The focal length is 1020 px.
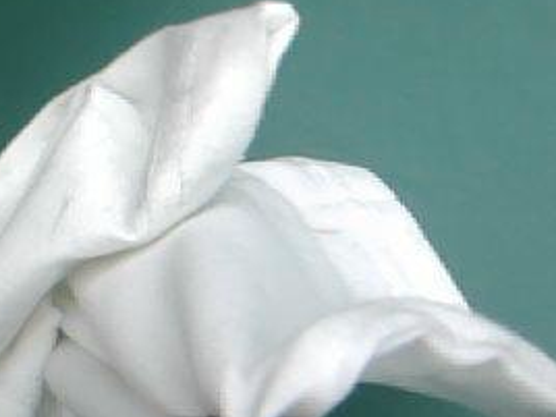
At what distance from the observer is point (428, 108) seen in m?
0.355

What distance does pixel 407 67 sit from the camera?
14.11 inches

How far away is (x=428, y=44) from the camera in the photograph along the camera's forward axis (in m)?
0.359

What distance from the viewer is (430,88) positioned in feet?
1.170

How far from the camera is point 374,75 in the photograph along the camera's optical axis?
1.176 ft

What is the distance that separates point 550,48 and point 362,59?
0.064 metres

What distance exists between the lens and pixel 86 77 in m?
0.364

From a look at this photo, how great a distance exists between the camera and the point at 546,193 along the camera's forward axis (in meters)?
0.348

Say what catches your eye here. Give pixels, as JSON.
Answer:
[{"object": "T-shirt", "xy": [171, 293]}]

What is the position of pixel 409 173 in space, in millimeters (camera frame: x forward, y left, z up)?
(353, -45, 12)

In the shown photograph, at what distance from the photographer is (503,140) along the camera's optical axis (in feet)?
1.156

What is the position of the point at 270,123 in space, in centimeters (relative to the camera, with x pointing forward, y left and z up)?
(35.7, 0.3, 3.0)

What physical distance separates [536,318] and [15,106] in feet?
0.636
